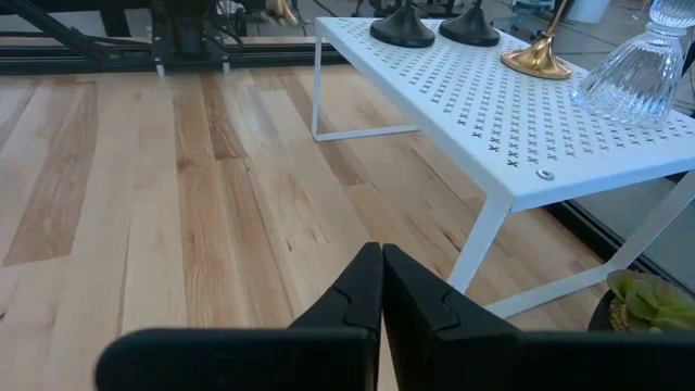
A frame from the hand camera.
How do the point at x=540, y=158 and the point at x=24, y=343 compare, which is closer to the camera?
The point at x=540, y=158.
How do the point at x=575, y=25 and the point at x=137, y=199 compare, which is closer to the camera?
The point at x=137, y=199.
How do the point at x=517, y=58 and the point at x=68, y=332 compare, which is closer to the camera?
The point at x=68, y=332.
Tell me if the point at x=216, y=264 is nearer to the camera than 200 mm. Write 1 for yes and 0 for no.
0
